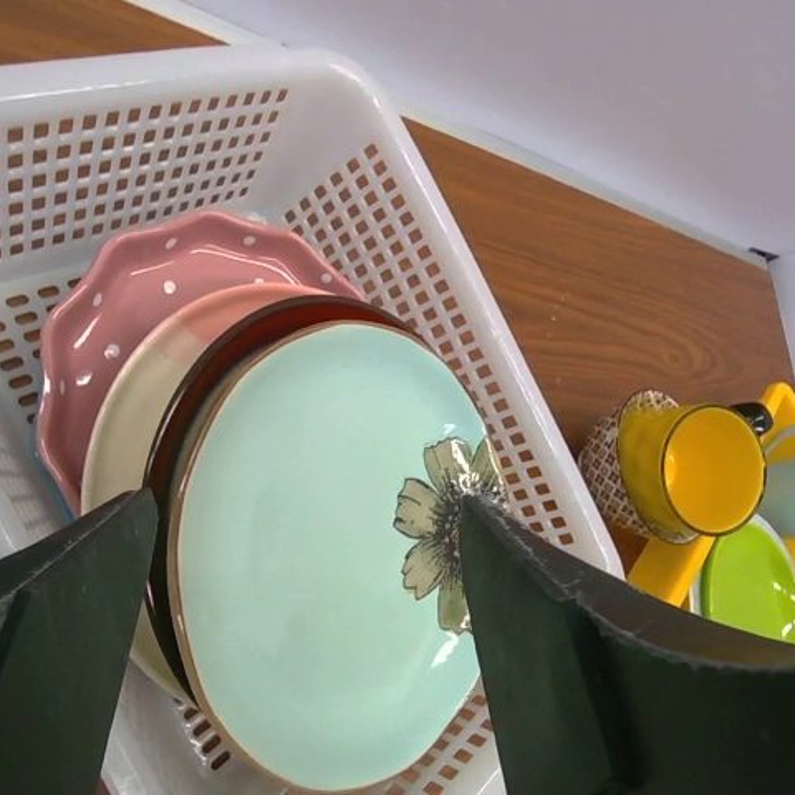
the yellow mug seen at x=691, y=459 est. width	9.8 centimeters.
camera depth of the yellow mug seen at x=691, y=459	47.3 centimeters.
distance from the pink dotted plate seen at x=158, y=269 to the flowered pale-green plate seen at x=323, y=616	18.2 centimeters.
